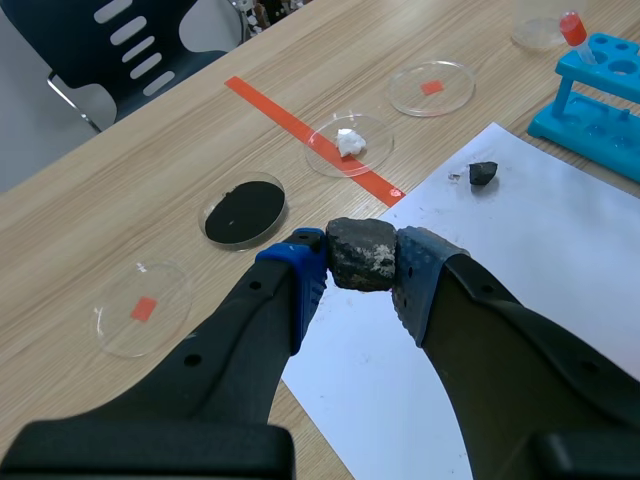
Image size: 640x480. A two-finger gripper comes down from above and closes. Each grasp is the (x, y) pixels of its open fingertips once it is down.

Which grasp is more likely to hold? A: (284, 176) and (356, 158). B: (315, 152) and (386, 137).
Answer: B

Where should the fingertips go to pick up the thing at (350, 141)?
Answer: [[326, 150], [374, 139]]

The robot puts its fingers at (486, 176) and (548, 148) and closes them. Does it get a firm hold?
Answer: No

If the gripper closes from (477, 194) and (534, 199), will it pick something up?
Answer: No

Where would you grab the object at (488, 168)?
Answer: [[455, 176], [508, 181]]

